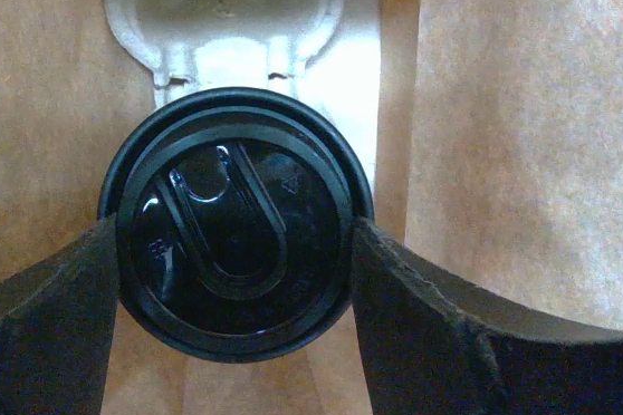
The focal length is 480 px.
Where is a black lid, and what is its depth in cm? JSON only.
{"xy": [235, 189], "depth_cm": 14.0}
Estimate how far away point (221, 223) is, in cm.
14.1
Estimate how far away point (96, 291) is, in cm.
11.1
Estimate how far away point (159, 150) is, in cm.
13.6
